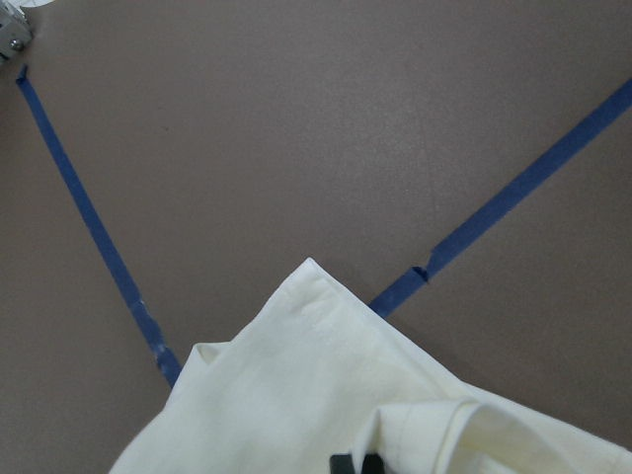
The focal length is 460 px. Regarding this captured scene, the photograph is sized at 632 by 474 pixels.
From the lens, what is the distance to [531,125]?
0.724 feet

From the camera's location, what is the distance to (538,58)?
23.3 cm

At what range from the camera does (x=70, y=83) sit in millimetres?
359

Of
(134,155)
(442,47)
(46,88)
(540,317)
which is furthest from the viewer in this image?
(46,88)

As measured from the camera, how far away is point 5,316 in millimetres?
291

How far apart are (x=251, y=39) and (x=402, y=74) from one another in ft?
0.376

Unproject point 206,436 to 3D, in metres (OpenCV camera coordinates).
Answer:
(-0.051, 0.092, 0.209)

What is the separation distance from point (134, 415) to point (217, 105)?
0.624ft

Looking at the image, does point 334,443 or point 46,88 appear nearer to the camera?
point 334,443

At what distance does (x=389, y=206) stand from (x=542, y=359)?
0.317 ft

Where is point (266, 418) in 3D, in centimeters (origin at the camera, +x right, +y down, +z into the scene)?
(-2.3, 8.3, 20.8)

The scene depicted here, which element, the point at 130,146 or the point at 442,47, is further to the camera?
the point at 130,146

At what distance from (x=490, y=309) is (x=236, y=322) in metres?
0.123

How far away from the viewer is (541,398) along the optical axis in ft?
0.585

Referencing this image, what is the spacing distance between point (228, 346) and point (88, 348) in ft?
0.305

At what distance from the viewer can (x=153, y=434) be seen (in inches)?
8.53

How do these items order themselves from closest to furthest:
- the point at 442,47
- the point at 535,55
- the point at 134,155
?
the point at 535,55 → the point at 442,47 → the point at 134,155

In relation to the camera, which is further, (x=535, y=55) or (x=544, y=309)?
(x=535, y=55)

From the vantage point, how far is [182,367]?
0.774 ft

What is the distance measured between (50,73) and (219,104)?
0.589 ft

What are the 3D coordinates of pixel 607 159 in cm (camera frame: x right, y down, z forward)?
(13.0, -3.4, 20.3)

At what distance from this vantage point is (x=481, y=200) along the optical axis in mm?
216

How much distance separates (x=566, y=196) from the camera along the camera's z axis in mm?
203
